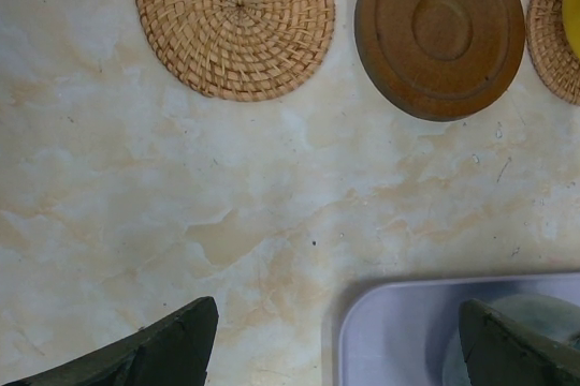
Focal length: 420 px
**Should a person facing the camera turn right to look at the brown disc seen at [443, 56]?**
No.

**Suppose the picture were reflected as in a mirror. Where would the brown disc sit relative to the gripper, left or right?**
Left.

